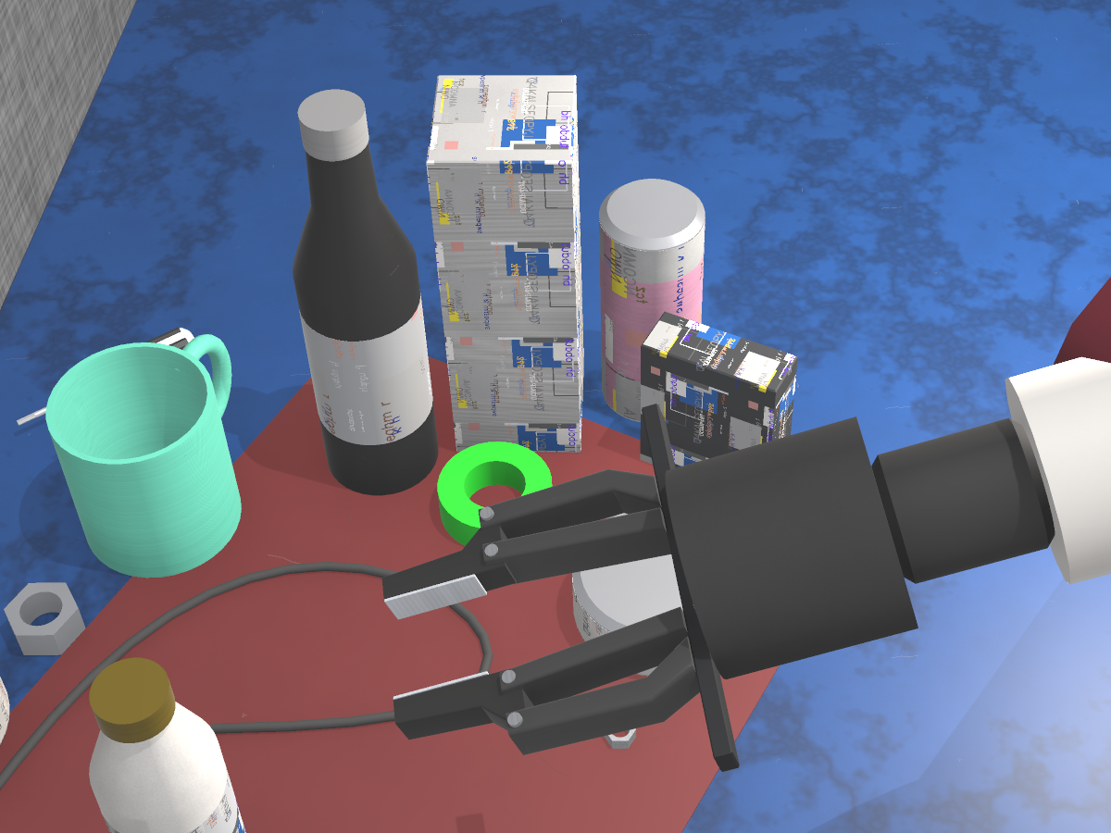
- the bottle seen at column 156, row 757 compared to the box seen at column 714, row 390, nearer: The bottle.
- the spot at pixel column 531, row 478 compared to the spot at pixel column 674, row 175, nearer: The spot at pixel column 531, row 478.
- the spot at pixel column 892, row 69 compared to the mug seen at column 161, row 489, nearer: The mug seen at column 161, row 489.
